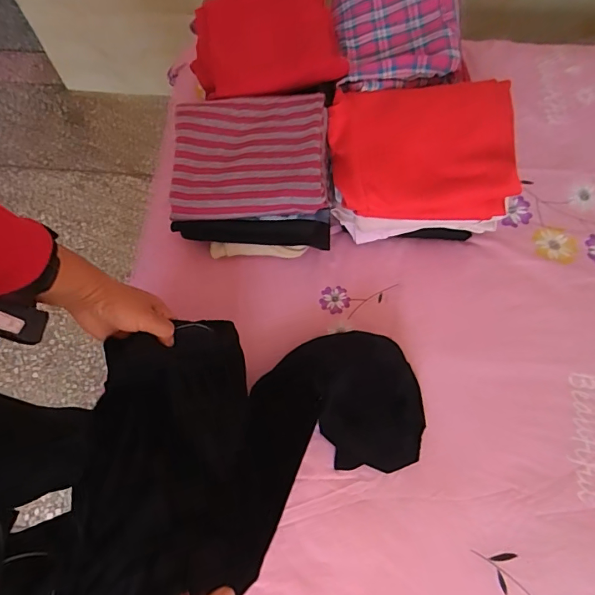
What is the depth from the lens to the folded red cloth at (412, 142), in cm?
63.0
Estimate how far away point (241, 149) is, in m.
0.588
